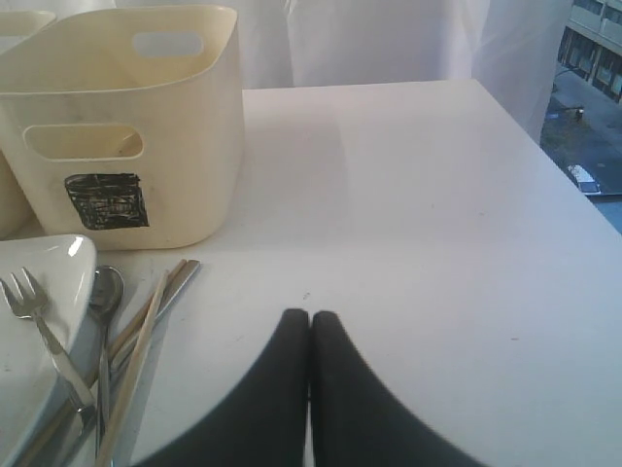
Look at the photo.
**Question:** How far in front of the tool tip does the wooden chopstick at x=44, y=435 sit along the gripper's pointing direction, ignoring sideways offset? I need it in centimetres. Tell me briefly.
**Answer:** 10.2 cm or so.

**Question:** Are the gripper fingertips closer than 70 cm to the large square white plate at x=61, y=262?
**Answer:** yep

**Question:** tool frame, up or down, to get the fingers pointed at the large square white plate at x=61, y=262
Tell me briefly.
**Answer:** Go down.

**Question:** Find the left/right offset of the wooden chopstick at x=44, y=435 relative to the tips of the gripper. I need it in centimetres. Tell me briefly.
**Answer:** Estimate: 14.1 cm to the left.

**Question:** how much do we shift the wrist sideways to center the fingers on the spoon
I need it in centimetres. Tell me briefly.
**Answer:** Should be 14.2 cm to the left.

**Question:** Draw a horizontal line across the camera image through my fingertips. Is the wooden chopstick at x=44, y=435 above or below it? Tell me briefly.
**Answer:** In the camera image, the wooden chopstick at x=44, y=435 is below the fingertips.

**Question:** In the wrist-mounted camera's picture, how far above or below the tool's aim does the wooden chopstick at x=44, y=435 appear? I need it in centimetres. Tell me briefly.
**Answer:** Estimate: 13.0 cm down.

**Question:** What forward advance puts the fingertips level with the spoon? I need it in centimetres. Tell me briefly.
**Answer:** Roughly 20.9 cm.

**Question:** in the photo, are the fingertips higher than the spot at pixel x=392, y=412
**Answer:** Yep.

